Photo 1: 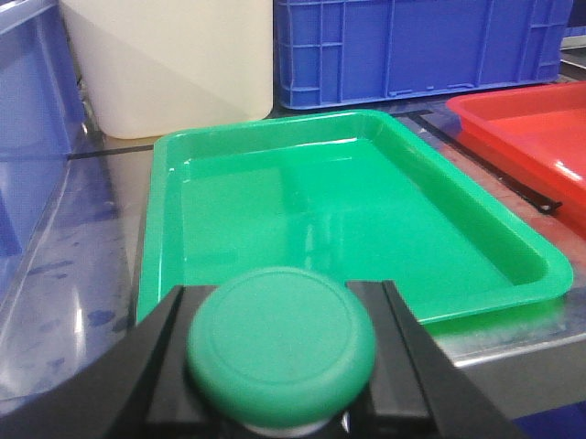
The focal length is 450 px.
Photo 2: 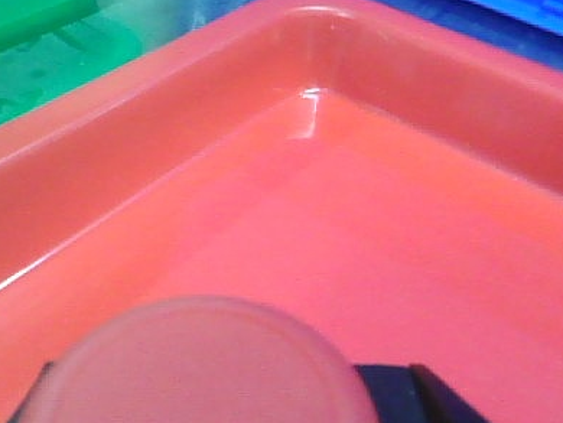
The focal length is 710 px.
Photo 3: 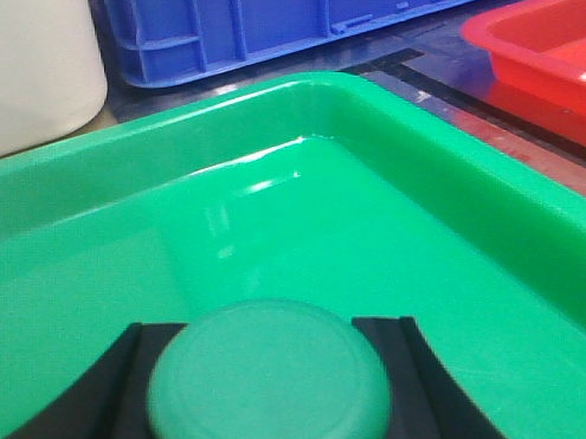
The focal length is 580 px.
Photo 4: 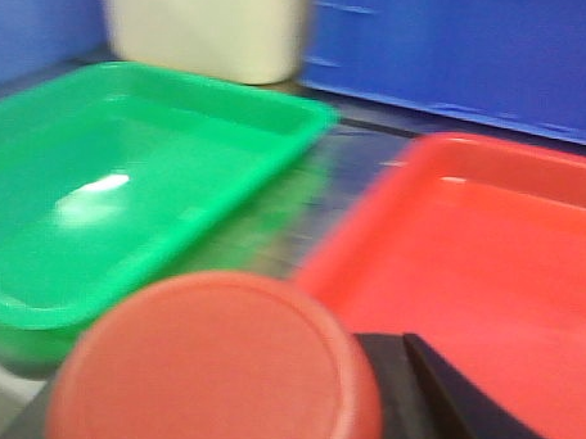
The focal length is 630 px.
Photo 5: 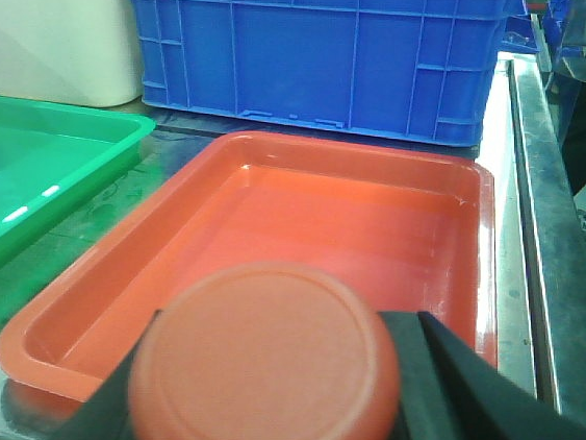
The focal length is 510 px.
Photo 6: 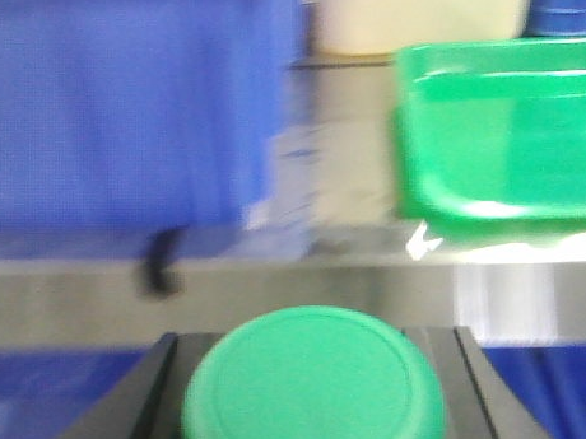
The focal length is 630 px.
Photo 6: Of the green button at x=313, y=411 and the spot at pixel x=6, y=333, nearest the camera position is the green button at x=313, y=411.
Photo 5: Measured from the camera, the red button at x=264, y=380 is 2.7 in away.
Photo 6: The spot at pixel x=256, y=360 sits 3.6 in from the camera.
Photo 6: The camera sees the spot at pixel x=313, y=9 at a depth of 27.5 in.
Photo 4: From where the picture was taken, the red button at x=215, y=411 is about 2.7 in away.
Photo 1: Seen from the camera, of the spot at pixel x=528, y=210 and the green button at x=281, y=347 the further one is the spot at pixel x=528, y=210.
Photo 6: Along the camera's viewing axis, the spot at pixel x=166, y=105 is 13.1 in out.
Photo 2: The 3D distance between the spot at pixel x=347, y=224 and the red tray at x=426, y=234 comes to 0.9 in.
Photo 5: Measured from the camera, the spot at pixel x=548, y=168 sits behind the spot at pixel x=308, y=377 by 15.6 in.
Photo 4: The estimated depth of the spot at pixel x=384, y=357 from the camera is 4.0 in.
